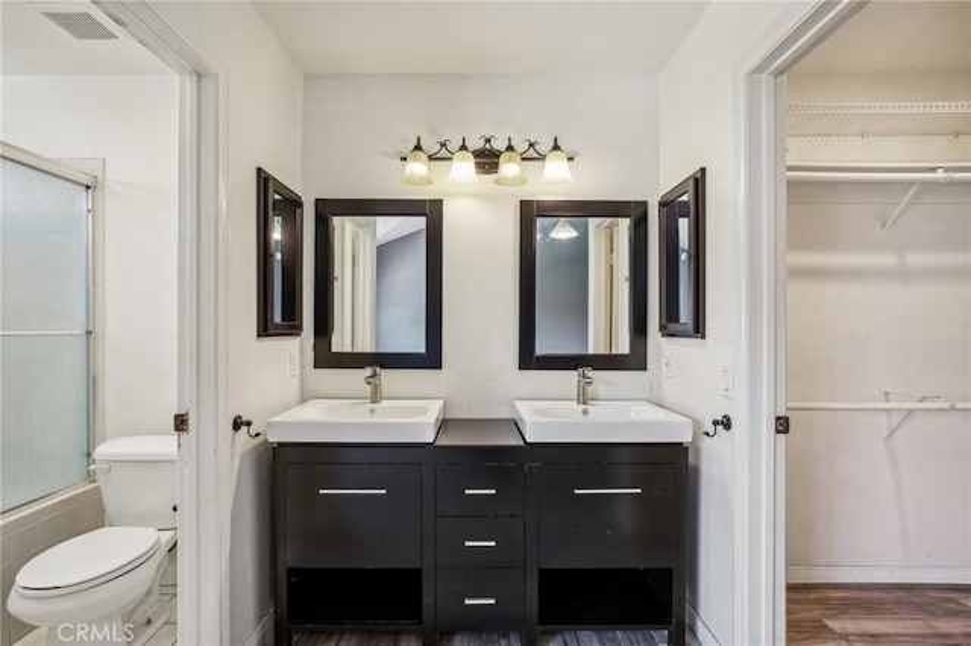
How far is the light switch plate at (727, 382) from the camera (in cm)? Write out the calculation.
Opposite edges: (727, 363), (727, 397)
True span: about 11.6 cm
Apparent span = 397 - 363 = 34 px
Focal length: about 460 px
Distance = focal length * true span / apparent span = 460 * 11.6 / 34 = 156.9 cm
